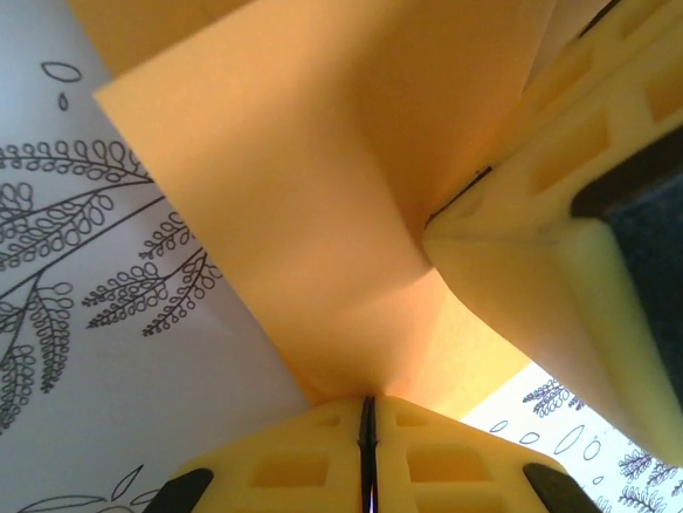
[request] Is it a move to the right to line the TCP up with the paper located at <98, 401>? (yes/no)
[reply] no
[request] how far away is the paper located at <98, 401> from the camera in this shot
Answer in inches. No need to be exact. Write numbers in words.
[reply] three inches
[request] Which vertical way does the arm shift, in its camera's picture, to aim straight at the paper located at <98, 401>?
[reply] up
